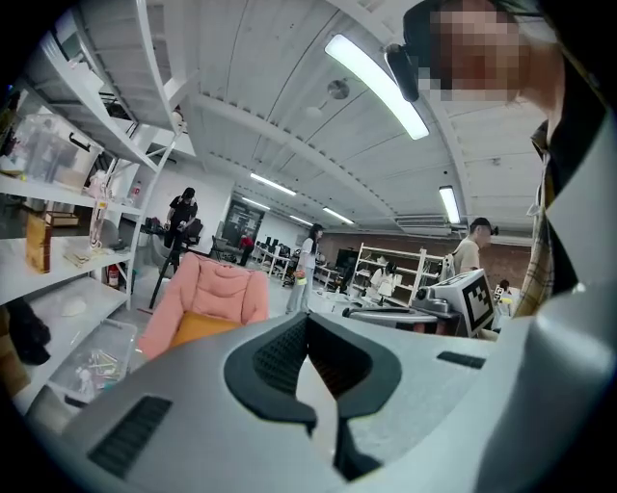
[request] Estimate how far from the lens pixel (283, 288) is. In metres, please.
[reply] roughly 3.926 m
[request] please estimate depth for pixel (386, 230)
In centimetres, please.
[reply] roughly 444.0 cm
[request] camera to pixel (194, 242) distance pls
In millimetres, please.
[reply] roughly 3764 mm
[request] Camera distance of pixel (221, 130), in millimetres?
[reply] roughly 2209 mm
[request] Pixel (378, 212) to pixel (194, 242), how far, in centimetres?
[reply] roughly 562.1 cm
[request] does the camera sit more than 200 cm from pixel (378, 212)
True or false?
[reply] true
